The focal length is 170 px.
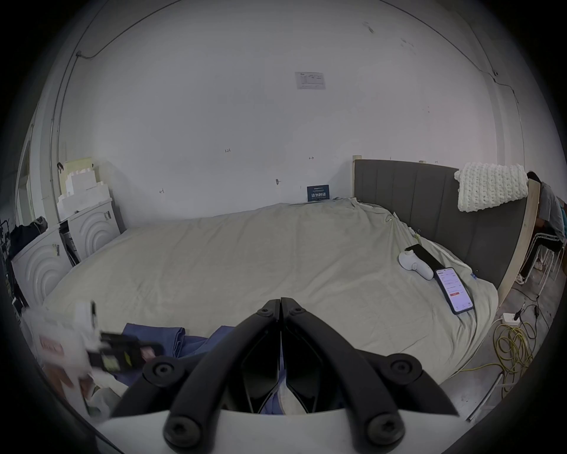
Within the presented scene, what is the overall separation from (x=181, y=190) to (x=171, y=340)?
1.196 m

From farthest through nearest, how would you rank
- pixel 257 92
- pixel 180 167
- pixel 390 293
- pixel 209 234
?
pixel 180 167 → pixel 257 92 → pixel 209 234 → pixel 390 293

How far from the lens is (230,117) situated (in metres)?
1.014

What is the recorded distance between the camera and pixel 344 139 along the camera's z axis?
113.1cm

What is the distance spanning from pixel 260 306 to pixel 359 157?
1190 mm

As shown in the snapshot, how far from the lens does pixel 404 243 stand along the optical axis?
0.515 meters

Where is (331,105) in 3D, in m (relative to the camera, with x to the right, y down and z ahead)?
(0.360, -0.928, 1.026)

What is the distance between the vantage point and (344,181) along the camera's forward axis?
125.2cm

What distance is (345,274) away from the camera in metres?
0.451

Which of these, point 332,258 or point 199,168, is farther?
point 199,168

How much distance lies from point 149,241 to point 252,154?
0.911 meters

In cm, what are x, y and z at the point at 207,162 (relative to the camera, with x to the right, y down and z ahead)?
(-57.5, -48.8, 111.8)

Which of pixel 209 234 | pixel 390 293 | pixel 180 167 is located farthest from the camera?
pixel 180 167

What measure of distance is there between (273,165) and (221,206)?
0.508 m

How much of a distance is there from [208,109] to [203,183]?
1.890 ft

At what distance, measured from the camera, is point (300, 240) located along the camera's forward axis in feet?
2.184

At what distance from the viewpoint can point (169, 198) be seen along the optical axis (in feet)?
3.863

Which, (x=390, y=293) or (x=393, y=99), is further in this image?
(x=393, y=99)

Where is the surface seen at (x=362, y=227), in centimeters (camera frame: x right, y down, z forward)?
(34.4, 0.1, 68.2)

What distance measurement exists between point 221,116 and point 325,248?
1.150 meters

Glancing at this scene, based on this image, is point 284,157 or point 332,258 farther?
point 284,157

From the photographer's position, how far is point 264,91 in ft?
3.149

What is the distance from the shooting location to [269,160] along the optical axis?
1158 millimetres
